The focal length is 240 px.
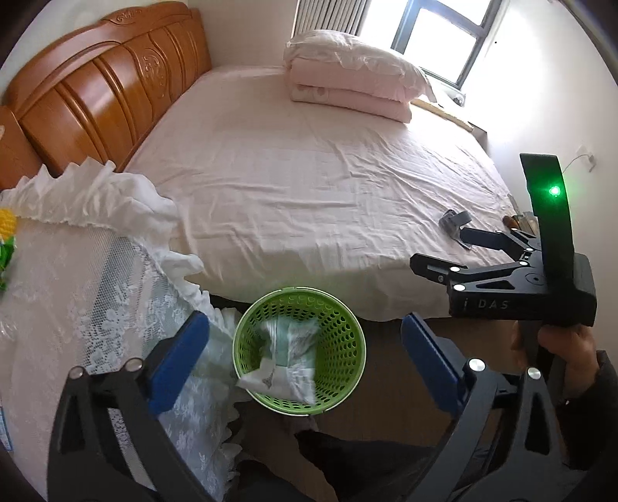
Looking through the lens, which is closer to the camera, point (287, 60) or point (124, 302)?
point (124, 302)

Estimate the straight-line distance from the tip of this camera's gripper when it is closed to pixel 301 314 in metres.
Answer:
0.48

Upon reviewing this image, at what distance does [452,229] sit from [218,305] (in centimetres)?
75.7

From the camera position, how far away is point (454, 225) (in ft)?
2.23

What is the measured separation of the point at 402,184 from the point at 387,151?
0.639 ft

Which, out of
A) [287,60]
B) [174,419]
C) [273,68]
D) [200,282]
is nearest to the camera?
[174,419]

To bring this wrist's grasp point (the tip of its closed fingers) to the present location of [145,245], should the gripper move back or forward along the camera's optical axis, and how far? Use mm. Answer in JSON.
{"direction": "forward", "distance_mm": 96}

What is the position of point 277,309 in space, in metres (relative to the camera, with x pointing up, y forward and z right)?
(-0.134, 0.544, -0.062)

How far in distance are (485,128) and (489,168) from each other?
0.93 m

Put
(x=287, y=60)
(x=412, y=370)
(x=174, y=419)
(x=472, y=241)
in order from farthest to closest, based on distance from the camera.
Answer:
(x=412, y=370) > (x=287, y=60) > (x=174, y=419) > (x=472, y=241)

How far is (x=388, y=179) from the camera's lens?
769 millimetres

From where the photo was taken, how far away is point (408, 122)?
104.6cm

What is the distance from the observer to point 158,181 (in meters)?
0.61

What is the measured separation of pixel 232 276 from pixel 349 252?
28.7 centimetres

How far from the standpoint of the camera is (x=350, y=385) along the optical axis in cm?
40.5

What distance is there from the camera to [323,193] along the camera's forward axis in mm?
679

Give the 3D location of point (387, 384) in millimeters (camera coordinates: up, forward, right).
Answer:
(-577, 880, 363)

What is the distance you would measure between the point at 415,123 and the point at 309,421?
1.54 metres

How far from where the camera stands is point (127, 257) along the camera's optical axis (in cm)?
20.1

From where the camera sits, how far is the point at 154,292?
0.24 metres

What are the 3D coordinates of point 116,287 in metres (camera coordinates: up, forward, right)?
(-0.036, 0.181, -0.187)

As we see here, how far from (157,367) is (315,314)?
0.52m

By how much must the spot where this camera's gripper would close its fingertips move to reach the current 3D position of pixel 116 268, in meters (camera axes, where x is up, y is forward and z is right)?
(0.018, 0.057, -0.191)

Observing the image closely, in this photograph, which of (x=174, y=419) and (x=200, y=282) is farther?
(x=200, y=282)

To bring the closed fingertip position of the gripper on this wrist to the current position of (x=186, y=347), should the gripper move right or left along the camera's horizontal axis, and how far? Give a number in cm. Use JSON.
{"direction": "left", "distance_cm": 5.1}

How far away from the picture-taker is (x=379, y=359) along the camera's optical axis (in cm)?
92.8

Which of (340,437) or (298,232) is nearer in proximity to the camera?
(298,232)
